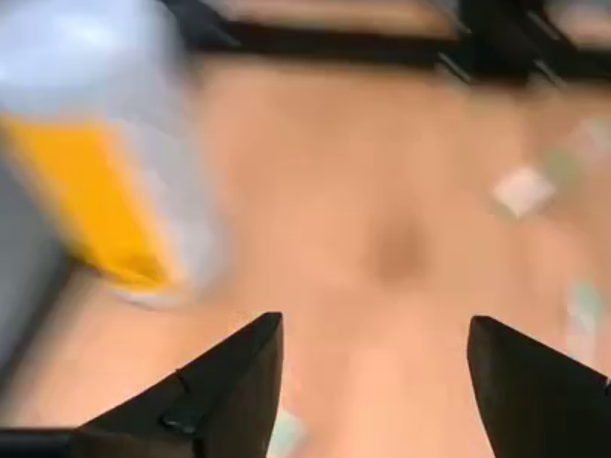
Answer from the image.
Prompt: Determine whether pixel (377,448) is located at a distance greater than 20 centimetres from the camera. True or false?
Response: True.

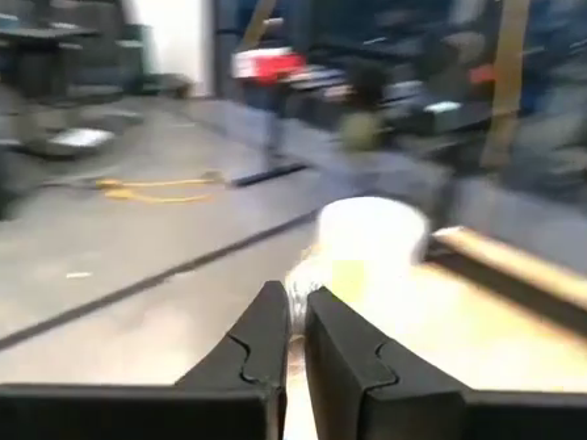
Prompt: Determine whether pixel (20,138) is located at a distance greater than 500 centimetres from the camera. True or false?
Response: False.

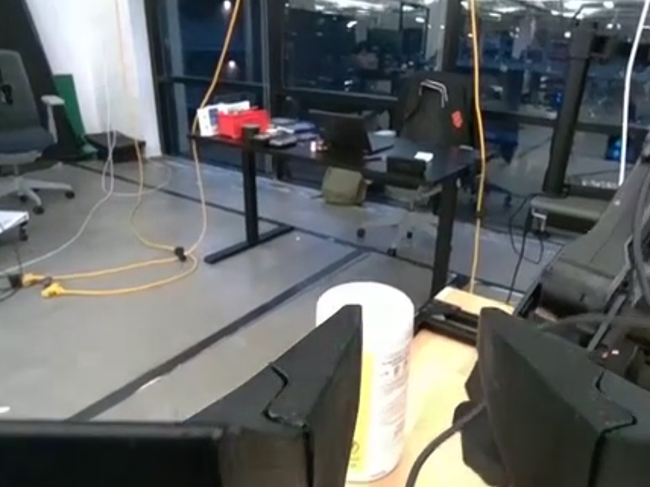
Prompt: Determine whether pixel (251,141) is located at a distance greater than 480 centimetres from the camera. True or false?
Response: False.

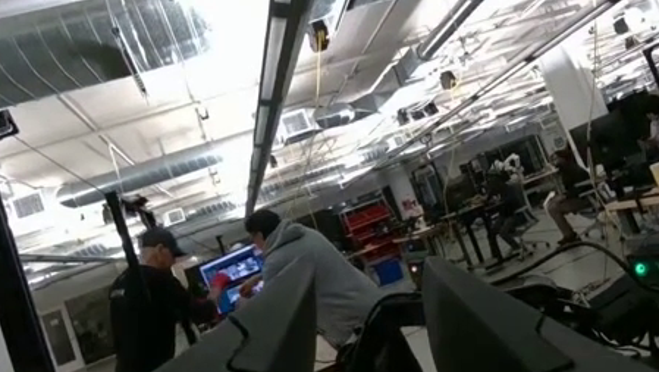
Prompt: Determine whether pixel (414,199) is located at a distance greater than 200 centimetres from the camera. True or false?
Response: True.

